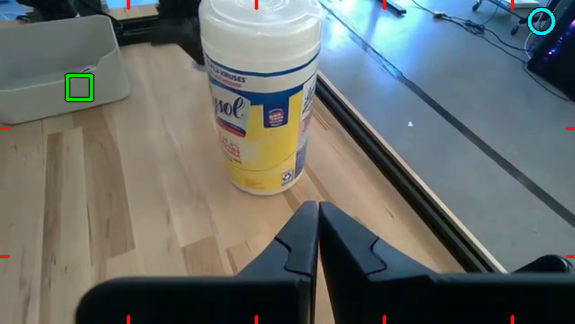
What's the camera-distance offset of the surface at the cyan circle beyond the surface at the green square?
2.22 m
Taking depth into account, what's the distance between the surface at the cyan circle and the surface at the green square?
3.61 m
